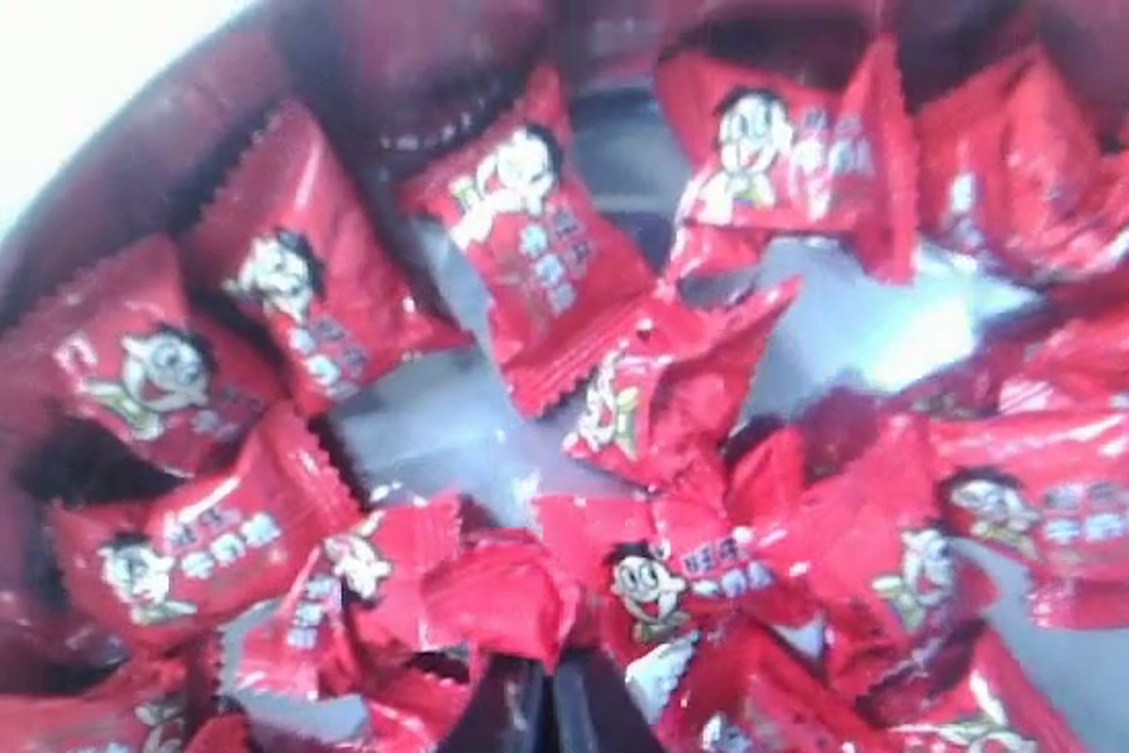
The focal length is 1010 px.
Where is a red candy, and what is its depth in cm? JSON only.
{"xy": [562, 272], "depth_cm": 14.0}
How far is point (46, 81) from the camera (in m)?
0.109
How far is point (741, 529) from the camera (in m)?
0.140
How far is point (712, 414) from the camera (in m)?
0.141
